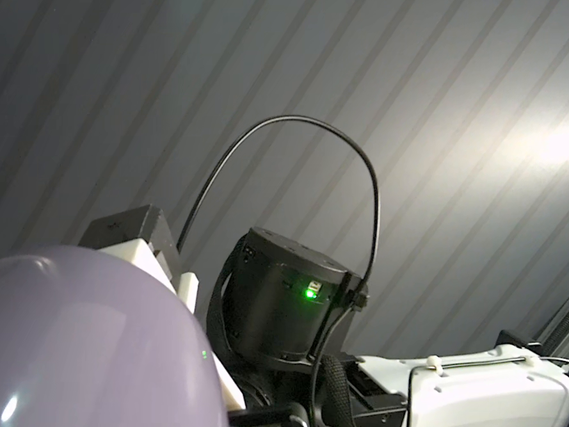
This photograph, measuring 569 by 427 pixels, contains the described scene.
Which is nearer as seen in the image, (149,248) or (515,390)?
(149,248)

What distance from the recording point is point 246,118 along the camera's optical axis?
25.34 inches

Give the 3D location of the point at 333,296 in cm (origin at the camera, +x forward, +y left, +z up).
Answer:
(23.4, -2.4, -4.2)

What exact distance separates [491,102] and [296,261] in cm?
60.1

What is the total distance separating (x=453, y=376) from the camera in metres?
0.331

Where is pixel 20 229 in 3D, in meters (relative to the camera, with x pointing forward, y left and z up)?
(0.582, 0.392, -0.020)

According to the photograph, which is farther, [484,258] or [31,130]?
[484,258]

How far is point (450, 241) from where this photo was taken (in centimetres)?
72.8

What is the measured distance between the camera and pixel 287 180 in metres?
0.664

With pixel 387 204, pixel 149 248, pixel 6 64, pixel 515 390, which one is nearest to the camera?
pixel 149 248

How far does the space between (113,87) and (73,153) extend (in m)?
0.104

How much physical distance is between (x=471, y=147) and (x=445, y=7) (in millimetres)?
186

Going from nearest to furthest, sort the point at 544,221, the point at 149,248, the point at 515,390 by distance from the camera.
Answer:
the point at 149,248, the point at 515,390, the point at 544,221

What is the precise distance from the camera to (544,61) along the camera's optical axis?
2.403 feet

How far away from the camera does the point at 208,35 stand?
624 millimetres

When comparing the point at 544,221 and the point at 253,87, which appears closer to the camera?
the point at 253,87

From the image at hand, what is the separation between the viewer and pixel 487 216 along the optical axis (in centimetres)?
73.7

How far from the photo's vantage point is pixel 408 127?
0.697m

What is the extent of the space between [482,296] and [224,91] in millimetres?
503

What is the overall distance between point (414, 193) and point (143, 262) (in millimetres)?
625

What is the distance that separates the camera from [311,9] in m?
0.652

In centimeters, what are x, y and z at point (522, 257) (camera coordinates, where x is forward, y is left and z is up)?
(75.7, -36.2, -7.1)

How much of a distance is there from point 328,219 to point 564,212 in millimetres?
367
